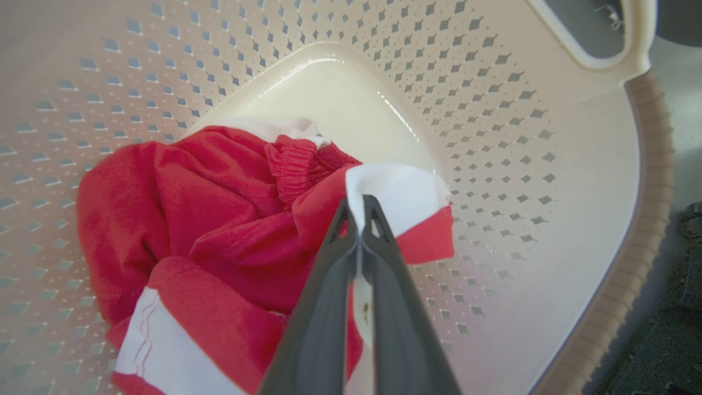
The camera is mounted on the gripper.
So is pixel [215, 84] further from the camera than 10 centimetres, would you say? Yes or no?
yes
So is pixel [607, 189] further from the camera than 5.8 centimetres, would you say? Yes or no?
yes
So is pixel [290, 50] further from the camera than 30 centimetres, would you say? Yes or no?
no
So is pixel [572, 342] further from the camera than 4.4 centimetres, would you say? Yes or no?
yes
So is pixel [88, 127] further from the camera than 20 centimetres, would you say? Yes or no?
no
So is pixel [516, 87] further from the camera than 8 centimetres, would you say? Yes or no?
yes
